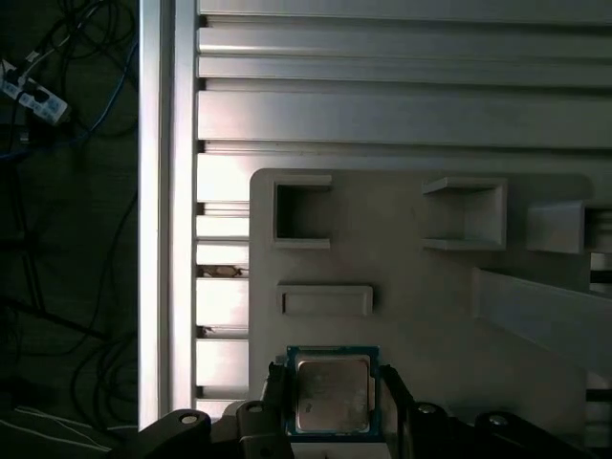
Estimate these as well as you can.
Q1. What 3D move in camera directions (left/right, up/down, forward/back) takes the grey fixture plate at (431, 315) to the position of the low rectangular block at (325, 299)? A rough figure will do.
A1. Left: 0.07 m; up: 0.01 m; back: 0.01 m.

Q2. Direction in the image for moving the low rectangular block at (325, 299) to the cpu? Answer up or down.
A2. Down.

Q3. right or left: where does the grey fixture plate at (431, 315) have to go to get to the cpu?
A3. Left.

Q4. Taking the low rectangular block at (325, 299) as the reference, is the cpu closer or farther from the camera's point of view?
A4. Closer.

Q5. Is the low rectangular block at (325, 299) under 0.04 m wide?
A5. Yes.

